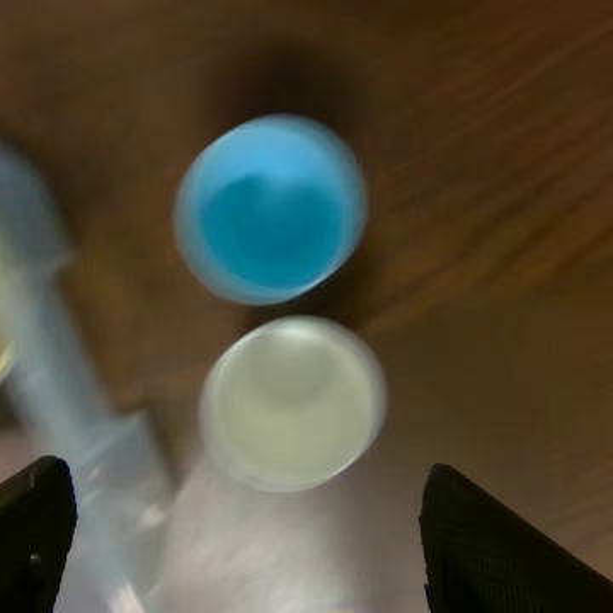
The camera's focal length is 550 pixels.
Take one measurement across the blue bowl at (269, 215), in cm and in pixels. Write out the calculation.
True size ≈ 7.7 cm
Edges: (221, 136), (318, 281)
Size in pixels = √((318 − 221)² + (281 − 136)²) = 174 px
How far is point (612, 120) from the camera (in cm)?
30.3
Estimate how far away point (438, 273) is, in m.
0.319
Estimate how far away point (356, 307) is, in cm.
32.5
